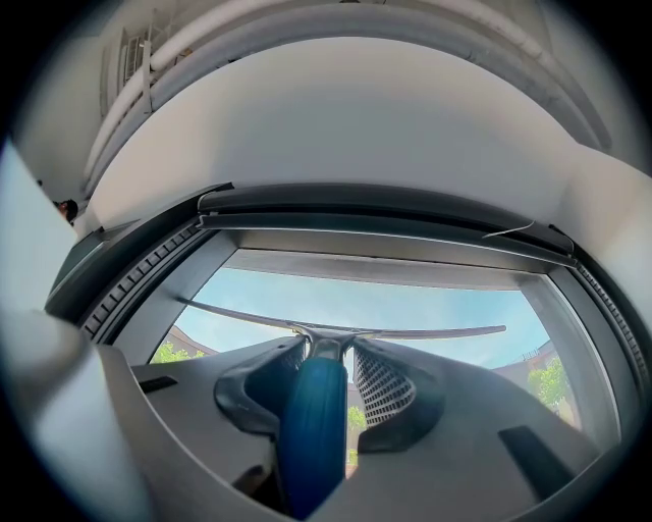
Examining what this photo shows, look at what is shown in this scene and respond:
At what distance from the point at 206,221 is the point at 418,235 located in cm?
26.5

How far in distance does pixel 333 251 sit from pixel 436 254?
16.2 centimetres

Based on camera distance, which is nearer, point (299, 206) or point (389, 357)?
point (389, 357)

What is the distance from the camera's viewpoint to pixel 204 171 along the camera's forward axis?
262mm

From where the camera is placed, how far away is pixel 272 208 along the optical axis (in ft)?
0.57

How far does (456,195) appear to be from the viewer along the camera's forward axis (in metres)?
0.23

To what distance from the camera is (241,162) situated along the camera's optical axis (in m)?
0.25

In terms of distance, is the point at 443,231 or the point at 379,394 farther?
the point at 443,231

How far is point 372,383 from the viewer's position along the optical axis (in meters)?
0.08

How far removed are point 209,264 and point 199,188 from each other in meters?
0.25

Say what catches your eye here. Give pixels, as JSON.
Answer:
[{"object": "squeegee", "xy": [310, 428]}, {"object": "grey top rail", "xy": [388, 267]}]

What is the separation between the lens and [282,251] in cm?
25.1

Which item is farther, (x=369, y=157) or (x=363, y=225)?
(x=369, y=157)

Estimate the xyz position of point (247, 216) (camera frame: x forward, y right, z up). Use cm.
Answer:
(16.8, -10.0, 5.6)

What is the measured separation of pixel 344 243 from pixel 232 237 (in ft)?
0.63

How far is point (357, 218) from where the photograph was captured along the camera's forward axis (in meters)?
0.15

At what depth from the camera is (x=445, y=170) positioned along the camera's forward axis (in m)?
0.21

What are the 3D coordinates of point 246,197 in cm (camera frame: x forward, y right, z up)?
(17.9, -11.0, 8.6)
